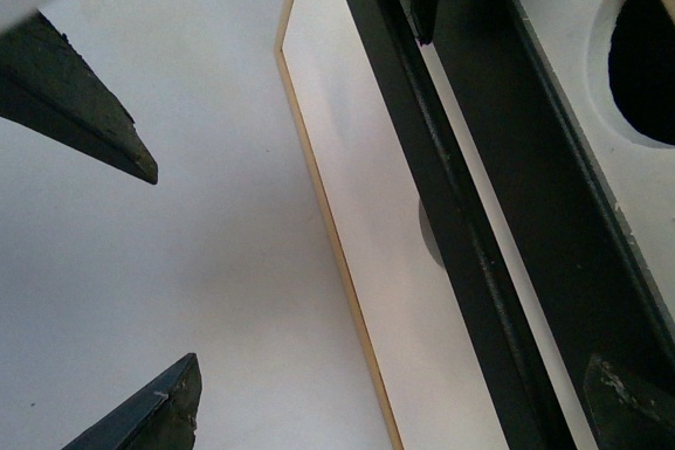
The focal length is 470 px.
How far away along the pointing direction is the half-round notch at (x=673, y=61) from the gripper fingertips? [metres] Answer in a sentence.
Depth-wise, along the approach, the half-round notch at (x=673, y=61) lies in front of the fingers by 0.020 metres.

For the TCP to reach the handle at (x=488, y=270), what translation is needed in the TCP frame? [metres] Answer in a sentence.
Getting the fingertips onto the handle at (x=488, y=270) requires moving 0.021 metres right, 0.022 metres up and 0.005 metres forward.

If the gripper were to line up with the half-round notch at (x=673, y=61), would it shift left or right? Answer in a sentence.
For alignment with the half-round notch at (x=673, y=61), the direction of travel is right.

